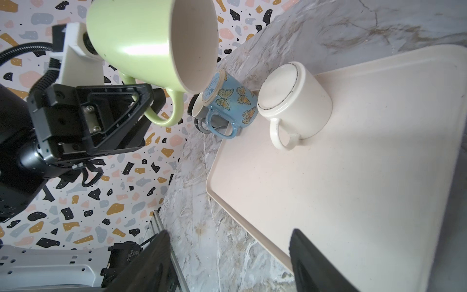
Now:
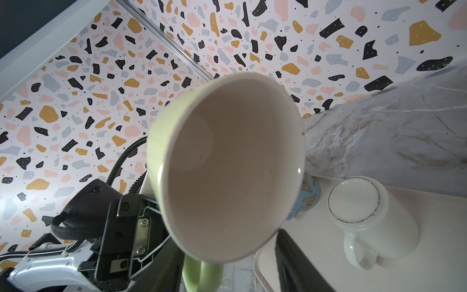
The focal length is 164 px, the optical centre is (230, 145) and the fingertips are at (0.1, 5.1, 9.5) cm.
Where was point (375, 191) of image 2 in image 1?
[294, 69]
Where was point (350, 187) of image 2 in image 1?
[275, 76]
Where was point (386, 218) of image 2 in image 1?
[302, 90]
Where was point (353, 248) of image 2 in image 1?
[277, 133]
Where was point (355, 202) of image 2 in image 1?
[278, 86]
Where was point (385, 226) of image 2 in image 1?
[302, 102]
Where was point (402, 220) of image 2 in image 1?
[317, 94]
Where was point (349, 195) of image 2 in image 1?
[274, 82]
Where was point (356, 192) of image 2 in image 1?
[279, 77]
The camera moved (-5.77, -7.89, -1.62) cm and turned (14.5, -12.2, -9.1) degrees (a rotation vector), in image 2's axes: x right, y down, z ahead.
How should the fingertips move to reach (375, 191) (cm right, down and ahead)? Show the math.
Match in image 1: (294, 69)
Lens distortion: small, but non-square pixels can throw off triangulation
Depth by eye: about 22.2 cm
Right of the camera: about 19.7 cm
Down from the camera: about 5.8 cm
Offset = (right, down, depth) - fingertips = (19.7, 5.8, 22.2) - (0.1, 5.1, 9.5) = (19.6, 0.7, 12.7) cm
Between the fingers? no
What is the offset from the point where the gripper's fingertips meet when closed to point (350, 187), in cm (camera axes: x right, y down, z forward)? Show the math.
Match in image 1: (275, 76)
Lens distortion: small, but non-square pixels can throw off triangulation
Depth by eye: about 25.2 cm
Right of the camera: about 18.6 cm
Down from the camera: about 6.1 cm
Offset = (right, down, depth) - fingertips = (18.6, 6.1, 25.2) - (0.1, 5.1, 9.5) = (18.5, 1.0, 15.7) cm
Between the fingers? no
